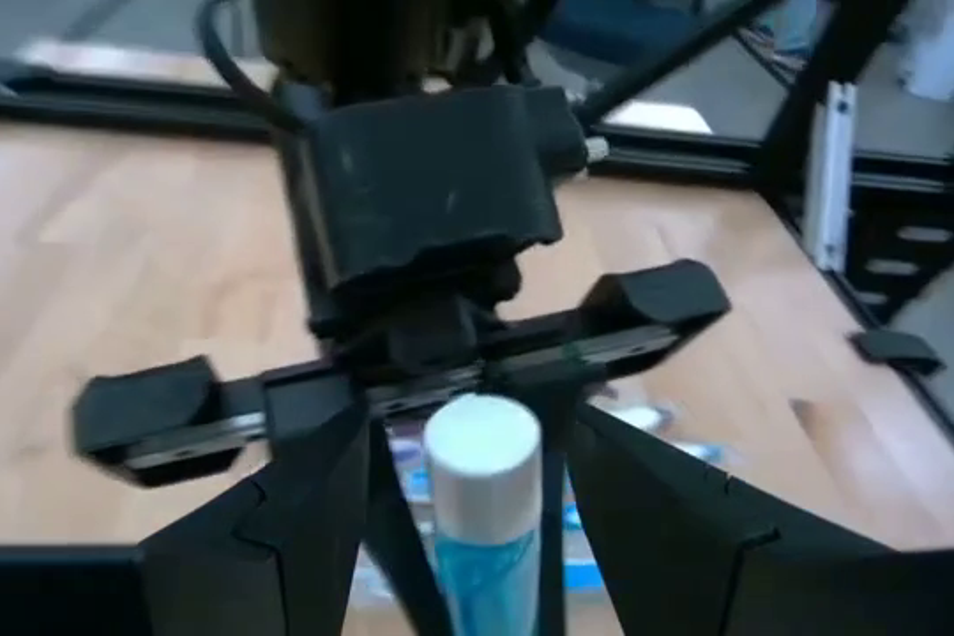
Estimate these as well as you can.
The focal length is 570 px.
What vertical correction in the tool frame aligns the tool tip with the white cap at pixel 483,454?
Down 0.6 centimetres
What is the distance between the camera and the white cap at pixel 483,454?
11.0 centimetres
